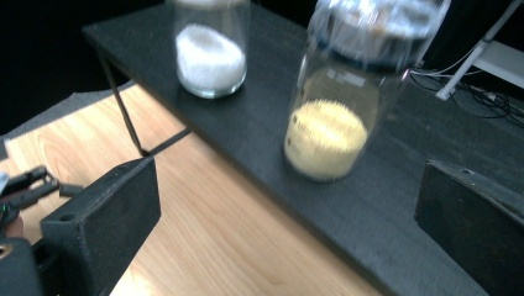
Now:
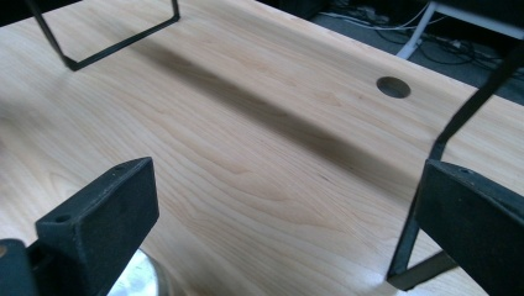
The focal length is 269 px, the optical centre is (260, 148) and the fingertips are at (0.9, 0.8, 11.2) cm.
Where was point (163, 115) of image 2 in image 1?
[217, 215]
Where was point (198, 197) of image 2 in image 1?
out of view
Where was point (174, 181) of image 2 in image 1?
[226, 288]
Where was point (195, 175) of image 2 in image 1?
[242, 283]
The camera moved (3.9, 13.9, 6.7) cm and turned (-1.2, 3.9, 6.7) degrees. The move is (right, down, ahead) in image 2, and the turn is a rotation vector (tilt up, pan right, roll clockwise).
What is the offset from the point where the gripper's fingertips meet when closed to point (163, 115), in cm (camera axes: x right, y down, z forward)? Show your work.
Match in image 1: (217, 215)
Lens distortion: small
Without the rotation = (217, 215) rotated by (1.2, -3.9, -6.7) degrees = (206, 215)
Shift in y = 215 − 115 = 100 px
Pixels from centre = 215 − 148 = 67 px
Depth = (focal length × move down − pixels from centre × move ahead) / shift = (269 × 13.9 − 67 × 6.7) / 100 = (3739.1 − 448.9) / 100 = 3290.2 / 100 = 32.9 cm
Right of the camera = (x − centre x) × depth / focal length = (163 − 260) × 32.9 / 269 = -11.9 cm
Down from the camera = (y − centre y) × depth / focal length = (115 − 148) × 32.9 / 269 = -4.0 cm
Offset = (right, down, depth) − fingertips = (-11.9, -4.0, 32.9) − (0.9, 0.8, 11.2) = (-12.8, -4.8, 21.7) cm
Between the fingers? no
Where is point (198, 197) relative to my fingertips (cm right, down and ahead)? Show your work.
Match in image 1: out of view, so can't triangulate
Depth by eye ≈ 25.9 cm
Right of the camera = (x − centre x) × depth / focal length = (198 − 260) × 25.9 / 269 = -6.0 cm
Down from the camera = (y − centre y) × depth / focal length = (197 − 148) × 25.9 / 269 = 4.7 cm
Offset = (right, down, depth) − fingertips = (-6.0, 4.7, 25.9) − (0.9, 0.8, 11.2) = (-6.9, 3.9, 14.7) cm
Between the fingers? no
